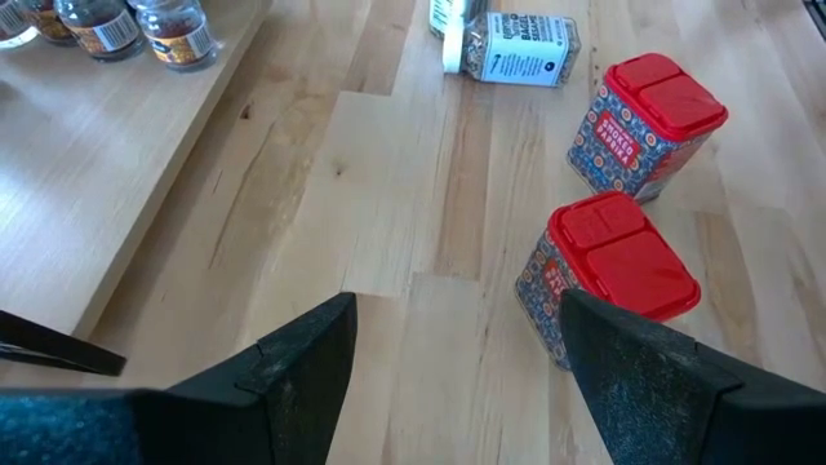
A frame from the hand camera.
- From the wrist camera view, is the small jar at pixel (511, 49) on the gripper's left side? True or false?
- false
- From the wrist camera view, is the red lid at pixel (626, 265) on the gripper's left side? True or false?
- false
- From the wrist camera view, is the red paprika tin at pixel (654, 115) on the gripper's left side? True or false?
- false
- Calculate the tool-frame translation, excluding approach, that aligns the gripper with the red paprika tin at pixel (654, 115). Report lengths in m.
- 0.128 m right, then 0.039 m up
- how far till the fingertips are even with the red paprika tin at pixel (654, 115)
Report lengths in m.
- 0.154 m
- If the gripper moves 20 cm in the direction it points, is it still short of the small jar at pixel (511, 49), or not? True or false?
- true
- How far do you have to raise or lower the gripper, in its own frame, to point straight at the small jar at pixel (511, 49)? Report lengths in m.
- 0.082 m up
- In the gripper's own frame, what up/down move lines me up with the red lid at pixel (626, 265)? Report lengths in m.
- 0.021 m down
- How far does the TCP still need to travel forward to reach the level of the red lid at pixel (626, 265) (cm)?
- 7.7 cm
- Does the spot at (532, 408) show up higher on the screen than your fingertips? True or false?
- false
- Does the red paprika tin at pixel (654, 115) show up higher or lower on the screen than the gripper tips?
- higher
